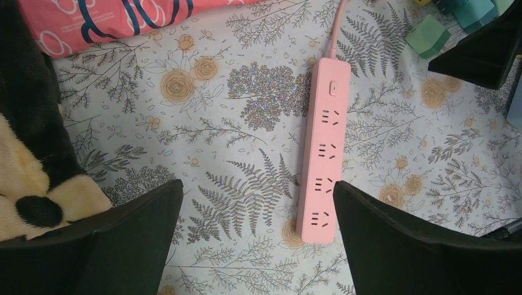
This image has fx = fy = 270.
(1) Measuring x from the photo's centre, increasing to the left, is the pink printed cloth at (71, 24)'s horizontal error negative or positive?
Solution: Positive.
(2) If one arm comes in from the left edge of the photo and another from the right, which arm is nearer to the pink printed cloth at (71, 24), left or right?
Solution: Left.
